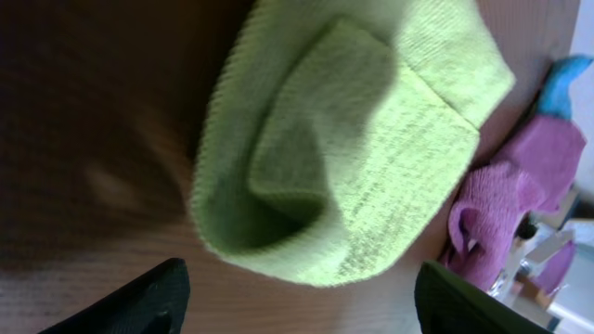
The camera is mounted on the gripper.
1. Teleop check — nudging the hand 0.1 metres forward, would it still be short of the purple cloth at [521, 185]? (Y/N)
Y.
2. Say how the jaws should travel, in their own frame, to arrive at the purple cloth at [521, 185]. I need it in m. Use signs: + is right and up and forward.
[0.281, -0.114, 0.260]
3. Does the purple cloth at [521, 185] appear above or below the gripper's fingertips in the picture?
Above.
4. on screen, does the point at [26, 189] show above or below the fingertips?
Above.
